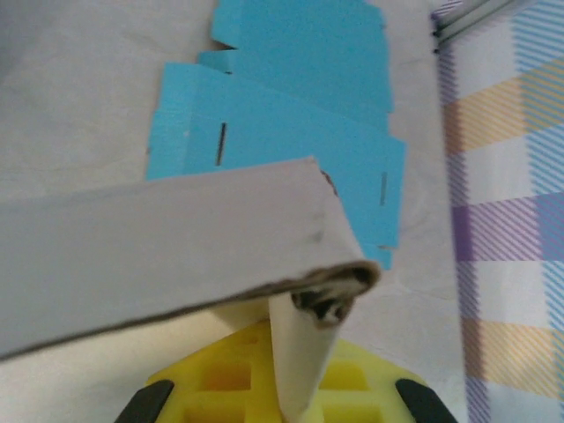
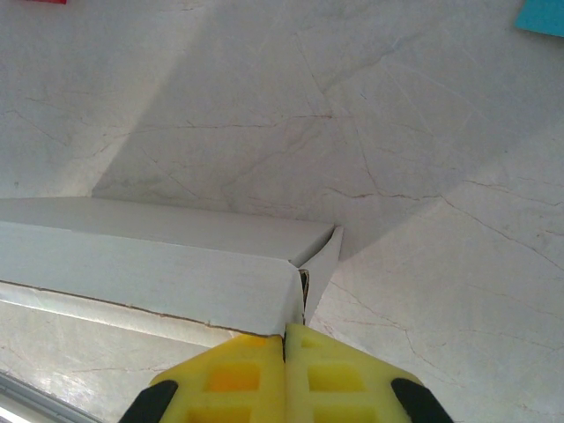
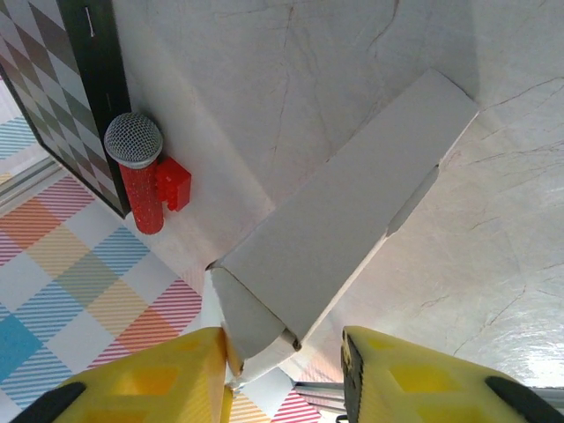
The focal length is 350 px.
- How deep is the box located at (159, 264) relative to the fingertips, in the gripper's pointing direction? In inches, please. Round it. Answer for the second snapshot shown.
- 1 inch.
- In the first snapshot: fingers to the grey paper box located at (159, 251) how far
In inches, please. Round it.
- 2 inches.
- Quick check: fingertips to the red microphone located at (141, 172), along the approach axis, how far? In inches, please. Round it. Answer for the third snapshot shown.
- 10 inches.
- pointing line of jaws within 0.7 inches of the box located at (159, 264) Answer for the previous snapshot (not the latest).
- No.
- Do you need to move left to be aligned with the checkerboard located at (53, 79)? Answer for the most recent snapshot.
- Yes.
